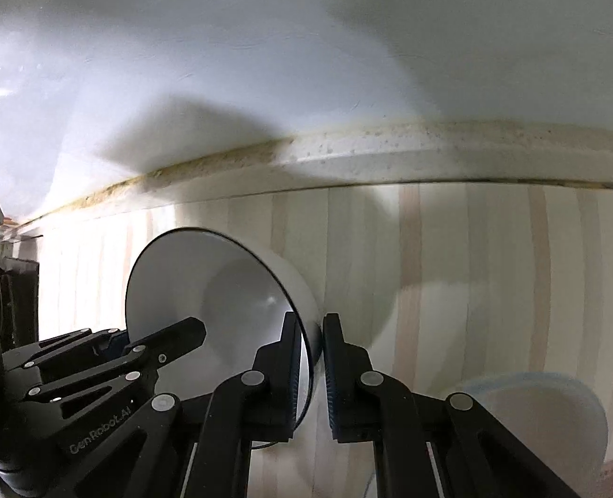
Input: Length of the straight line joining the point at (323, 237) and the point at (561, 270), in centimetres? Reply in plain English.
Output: The distance separating the point at (323, 237) and the point at (561, 270) is roughly 14.7 cm.
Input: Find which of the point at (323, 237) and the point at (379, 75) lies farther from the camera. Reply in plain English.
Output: Of the point at (323, 237) and the point at (379, 75), the one sitting further away is the point at (323, 237).
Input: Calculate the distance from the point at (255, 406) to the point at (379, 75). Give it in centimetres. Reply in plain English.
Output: The Euclidean distance from the point at (255, 406) to the point at (379, 75) measures 10.9 cm.
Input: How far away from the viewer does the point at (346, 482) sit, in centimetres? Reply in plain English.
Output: Measured from the camera, the point at (346, 482) is 14.6 cm away.
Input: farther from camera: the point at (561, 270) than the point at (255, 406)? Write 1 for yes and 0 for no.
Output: 1
